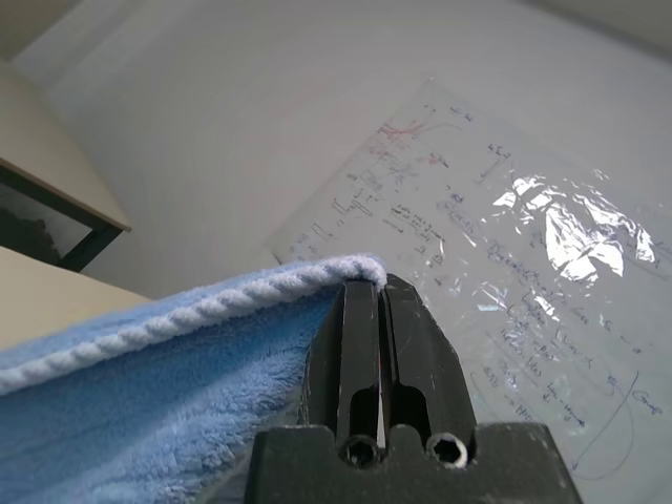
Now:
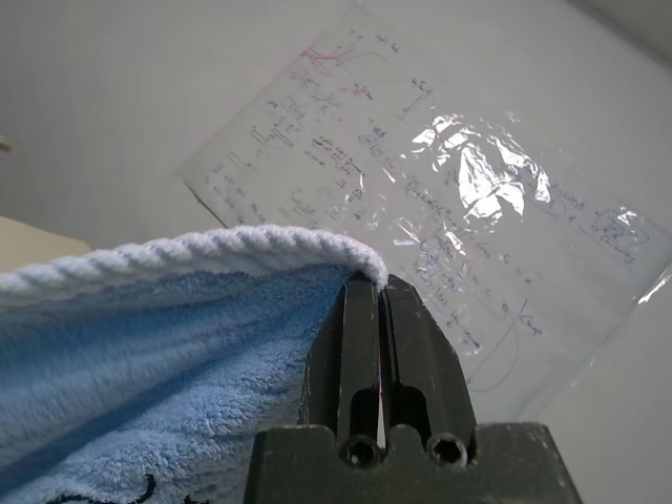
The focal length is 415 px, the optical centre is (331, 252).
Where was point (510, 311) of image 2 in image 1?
[619, 385]
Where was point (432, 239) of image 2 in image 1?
[519, 305]
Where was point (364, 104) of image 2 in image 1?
[441, 172]
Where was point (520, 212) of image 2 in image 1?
[619, 274]
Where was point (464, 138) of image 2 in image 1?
[548, 198]
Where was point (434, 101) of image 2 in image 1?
[512, 164]
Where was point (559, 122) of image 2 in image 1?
[656, 176]
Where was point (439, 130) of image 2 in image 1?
[520, 193]
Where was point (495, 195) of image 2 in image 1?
[587, 256]
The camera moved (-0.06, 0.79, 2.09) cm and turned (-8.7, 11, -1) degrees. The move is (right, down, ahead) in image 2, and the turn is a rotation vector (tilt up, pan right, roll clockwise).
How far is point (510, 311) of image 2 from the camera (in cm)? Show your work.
Same point in image 1: (619, 385)
Lens distortion: small
With the camera's turn undone = (619, 385) rotated by (8.7, -11, 1) degrees = (505, 312)
Shift in x = 505 − 510 = -5 px, too small to triangulate
Depth by eye ≈ 95.2 cm
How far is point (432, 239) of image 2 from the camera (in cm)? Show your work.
Same point in image 1: (519, 305)
Lens distortion: small
With the camera's turn undone = (519, 305) rotated by (8.7, -11, 1) degrees = (428, 243)
Shift in x = 428 − 432 = -4 px, too small to triangulate
Depth by eye ≈ 99.5 cm
